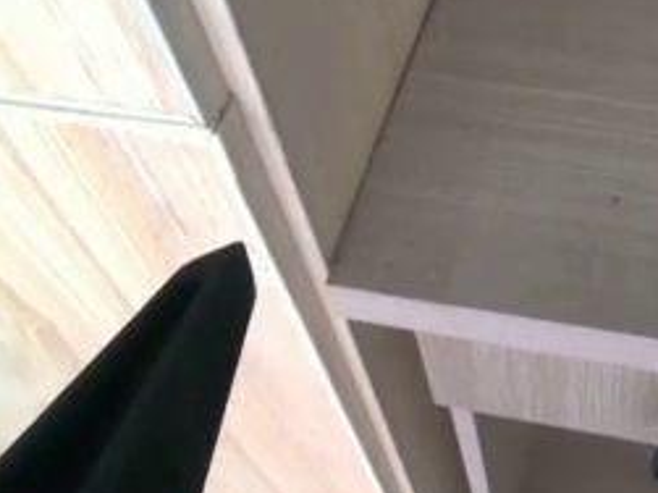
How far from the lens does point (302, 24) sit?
32.7 cm

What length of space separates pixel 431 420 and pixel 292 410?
0.142 m

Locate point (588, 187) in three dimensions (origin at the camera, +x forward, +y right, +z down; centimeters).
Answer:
(38.9, 12.2, -2.8)

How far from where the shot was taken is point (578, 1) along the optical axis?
1.502ft

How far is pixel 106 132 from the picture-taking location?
1.037 feet

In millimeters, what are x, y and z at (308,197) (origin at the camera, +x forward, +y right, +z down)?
(354, -6, -19)

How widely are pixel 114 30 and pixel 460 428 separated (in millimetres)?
382

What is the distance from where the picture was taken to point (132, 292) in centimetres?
41.9

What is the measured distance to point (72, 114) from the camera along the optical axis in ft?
1.028

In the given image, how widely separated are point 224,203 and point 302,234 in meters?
0.047

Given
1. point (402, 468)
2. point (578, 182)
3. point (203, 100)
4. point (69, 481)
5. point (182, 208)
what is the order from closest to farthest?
point (69, 481)
point (203, 100)
point (182, 208)
point (578, 182)
point (402, 468)

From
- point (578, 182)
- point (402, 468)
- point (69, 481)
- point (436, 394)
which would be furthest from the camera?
point (402, 468)

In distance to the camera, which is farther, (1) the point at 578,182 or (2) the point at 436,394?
(2) the point at 436,394

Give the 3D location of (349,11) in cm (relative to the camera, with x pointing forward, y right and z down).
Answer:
(36.9, 1.1, -9.7)

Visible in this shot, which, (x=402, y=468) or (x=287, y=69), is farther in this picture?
(x=402, y=468)

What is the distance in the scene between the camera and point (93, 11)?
0.882 feet

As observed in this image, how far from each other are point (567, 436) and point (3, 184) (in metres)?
0.708

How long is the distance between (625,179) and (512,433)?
409 millimetres

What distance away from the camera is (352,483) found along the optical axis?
1.905 ft

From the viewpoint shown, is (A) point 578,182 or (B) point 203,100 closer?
(B) point 203,100

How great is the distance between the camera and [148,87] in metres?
0.290

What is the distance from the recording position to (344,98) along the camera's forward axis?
0.379 meters

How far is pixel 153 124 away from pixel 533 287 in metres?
0.168
